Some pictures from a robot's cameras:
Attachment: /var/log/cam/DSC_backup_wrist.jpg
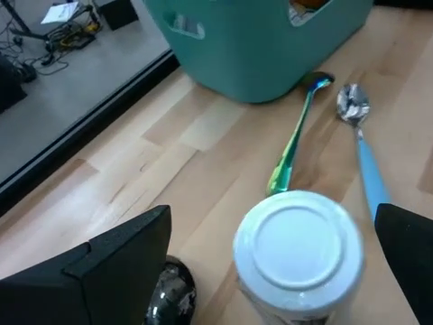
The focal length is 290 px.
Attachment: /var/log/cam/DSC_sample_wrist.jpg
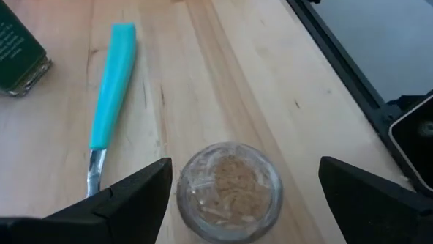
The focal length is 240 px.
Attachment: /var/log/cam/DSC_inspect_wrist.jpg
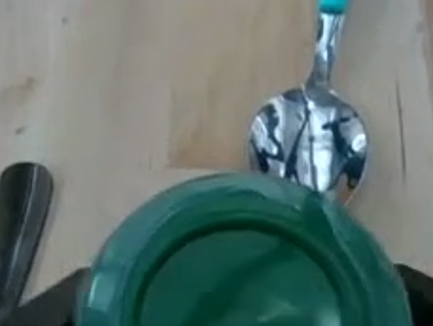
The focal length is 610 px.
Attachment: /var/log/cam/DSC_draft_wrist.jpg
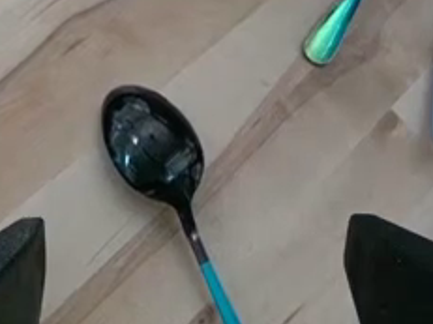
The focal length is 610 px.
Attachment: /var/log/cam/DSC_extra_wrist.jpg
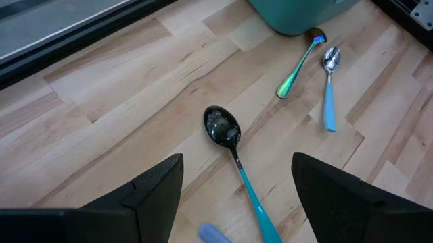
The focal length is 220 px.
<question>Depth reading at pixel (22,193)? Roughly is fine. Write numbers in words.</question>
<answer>Nine inches.</answer>
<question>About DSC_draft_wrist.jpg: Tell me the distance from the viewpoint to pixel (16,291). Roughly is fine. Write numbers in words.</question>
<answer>Three inches.</answer>
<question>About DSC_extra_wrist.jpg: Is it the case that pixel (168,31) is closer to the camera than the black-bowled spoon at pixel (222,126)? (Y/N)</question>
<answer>N.</answer>
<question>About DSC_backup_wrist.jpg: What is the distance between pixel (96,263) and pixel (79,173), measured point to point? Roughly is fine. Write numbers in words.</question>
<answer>Eleven inches.</answer>
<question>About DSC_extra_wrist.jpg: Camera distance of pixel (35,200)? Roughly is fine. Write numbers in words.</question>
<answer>Nine inches.</answer>
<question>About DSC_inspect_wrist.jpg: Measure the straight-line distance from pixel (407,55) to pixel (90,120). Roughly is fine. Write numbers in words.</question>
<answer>Four inches.</answer>
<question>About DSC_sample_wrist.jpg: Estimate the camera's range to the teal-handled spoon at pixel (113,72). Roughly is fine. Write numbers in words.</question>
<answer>Seven inches.</answer>
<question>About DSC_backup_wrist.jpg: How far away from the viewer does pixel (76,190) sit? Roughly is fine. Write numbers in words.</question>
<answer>Twelve inches.</answer>
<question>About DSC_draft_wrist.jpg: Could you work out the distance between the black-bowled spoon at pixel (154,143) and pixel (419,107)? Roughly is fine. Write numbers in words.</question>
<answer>Six inches.</answer>
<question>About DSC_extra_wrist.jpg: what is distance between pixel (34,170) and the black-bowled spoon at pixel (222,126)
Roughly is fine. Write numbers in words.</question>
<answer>Eight inches.</answer>
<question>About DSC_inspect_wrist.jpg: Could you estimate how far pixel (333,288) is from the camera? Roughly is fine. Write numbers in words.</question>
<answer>Three inches.</answer>
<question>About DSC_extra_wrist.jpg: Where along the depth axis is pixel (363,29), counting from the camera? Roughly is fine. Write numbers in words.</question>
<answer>Sixteen inches.</answer>
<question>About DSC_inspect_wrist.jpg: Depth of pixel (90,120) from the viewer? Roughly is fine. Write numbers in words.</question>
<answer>Eight inches.</answer>
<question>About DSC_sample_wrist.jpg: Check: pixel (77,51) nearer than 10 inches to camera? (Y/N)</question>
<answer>Y.</answer>
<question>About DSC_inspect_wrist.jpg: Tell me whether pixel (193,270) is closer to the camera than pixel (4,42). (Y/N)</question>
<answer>Y.</answer>
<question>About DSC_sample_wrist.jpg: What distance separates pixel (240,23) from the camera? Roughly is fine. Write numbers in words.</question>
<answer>Eight inches.</answer>
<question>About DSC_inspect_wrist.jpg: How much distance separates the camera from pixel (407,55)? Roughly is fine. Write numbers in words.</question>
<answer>Nine inches.</answer>
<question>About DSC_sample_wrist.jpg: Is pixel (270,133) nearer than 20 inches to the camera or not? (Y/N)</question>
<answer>Y.</answer>
